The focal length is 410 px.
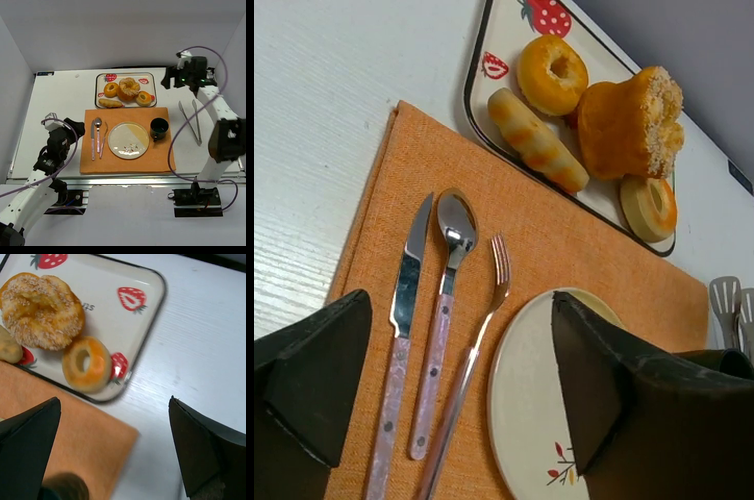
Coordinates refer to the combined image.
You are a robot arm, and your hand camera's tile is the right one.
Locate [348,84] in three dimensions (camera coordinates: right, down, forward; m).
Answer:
(-0.122, -0.129, 0.310)

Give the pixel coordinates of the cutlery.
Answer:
(439, 338)

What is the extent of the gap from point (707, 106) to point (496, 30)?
1.553 ft

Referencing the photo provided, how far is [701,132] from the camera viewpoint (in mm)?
764

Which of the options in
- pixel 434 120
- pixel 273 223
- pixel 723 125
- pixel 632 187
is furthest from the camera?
pixel 723 125

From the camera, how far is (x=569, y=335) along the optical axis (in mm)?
100

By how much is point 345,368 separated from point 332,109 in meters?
0.260

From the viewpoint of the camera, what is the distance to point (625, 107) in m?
0.417

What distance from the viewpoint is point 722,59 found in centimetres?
66.2

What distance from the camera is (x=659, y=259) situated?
1.681 ft

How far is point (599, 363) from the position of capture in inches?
3.23

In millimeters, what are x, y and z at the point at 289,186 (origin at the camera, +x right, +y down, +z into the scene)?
(-144, -43, 263)

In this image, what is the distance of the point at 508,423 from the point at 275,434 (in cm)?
28.4

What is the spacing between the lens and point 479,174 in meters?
0.367

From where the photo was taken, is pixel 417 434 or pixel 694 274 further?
pixel 694 274

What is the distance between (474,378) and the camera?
0.317m

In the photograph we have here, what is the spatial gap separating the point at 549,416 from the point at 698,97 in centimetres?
76.7

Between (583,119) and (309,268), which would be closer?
(309,268)
